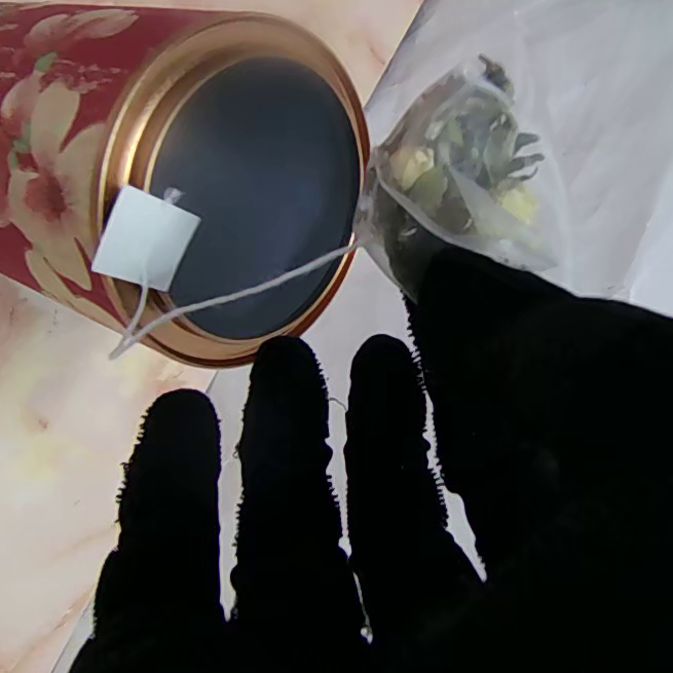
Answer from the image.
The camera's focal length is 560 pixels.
Q1. Reading the image from left to right, which do you come to first, the round pale metal lid or the paper tag at 151,227?
1. the paper tag
2. the round pale metal lid
A1. 1. the paper tag

Q2. To crop away whatever lies beyond the paper tag at 151,227, on the side opposite the round pale metal lid, which edge of the image would you trim, right or left?
1. right
2. left
A2. 2. left

